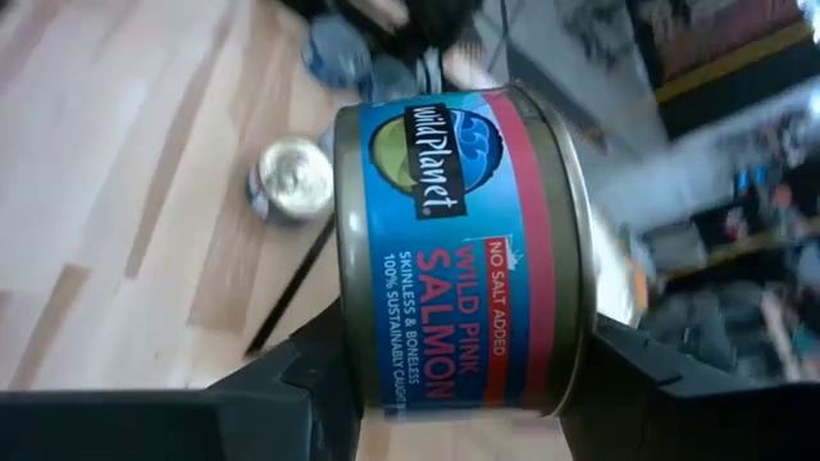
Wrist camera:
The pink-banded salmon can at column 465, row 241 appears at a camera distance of 74 millimetres.
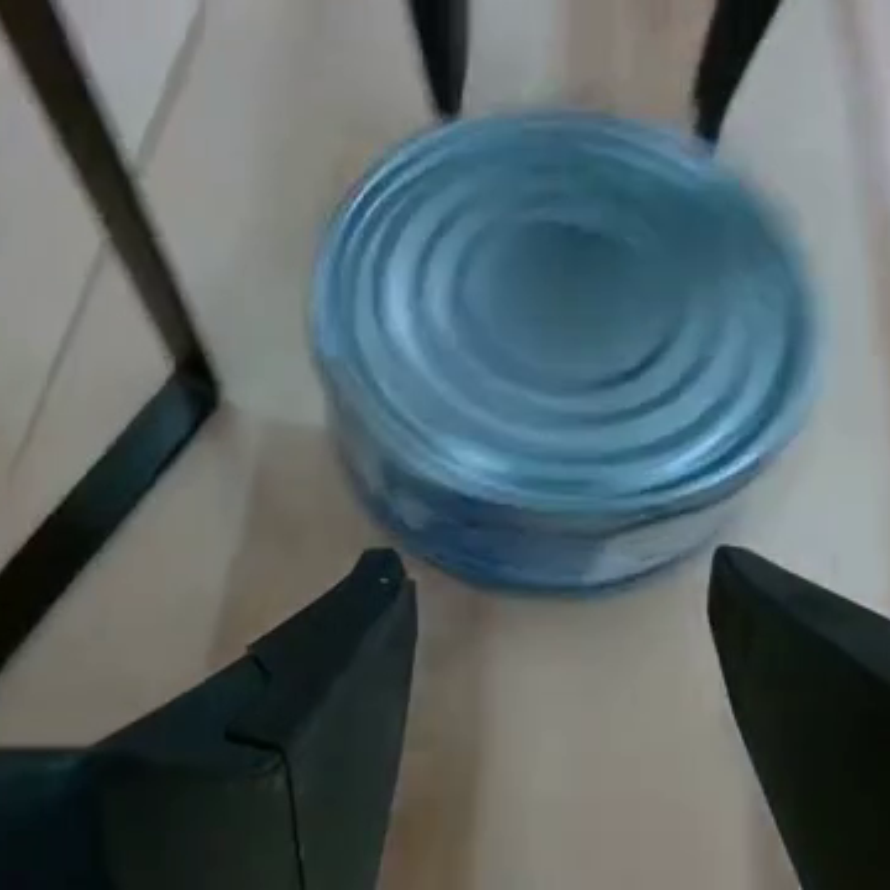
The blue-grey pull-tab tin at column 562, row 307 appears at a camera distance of 123 millimetres.
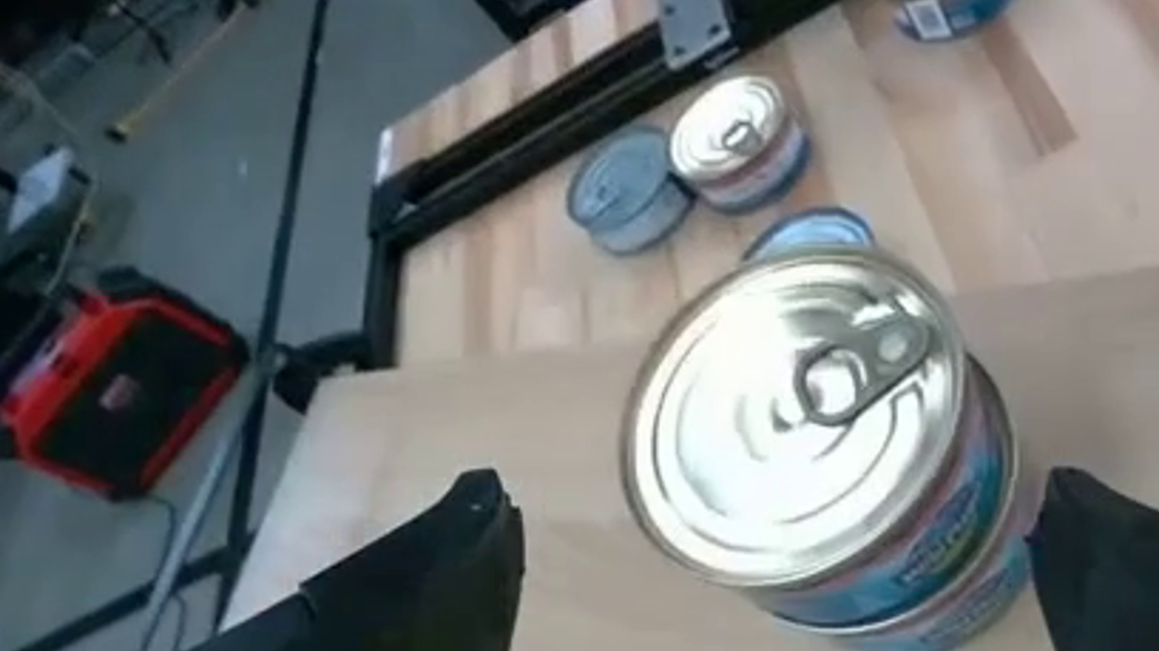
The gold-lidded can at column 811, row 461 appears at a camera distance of 202 millimetres.
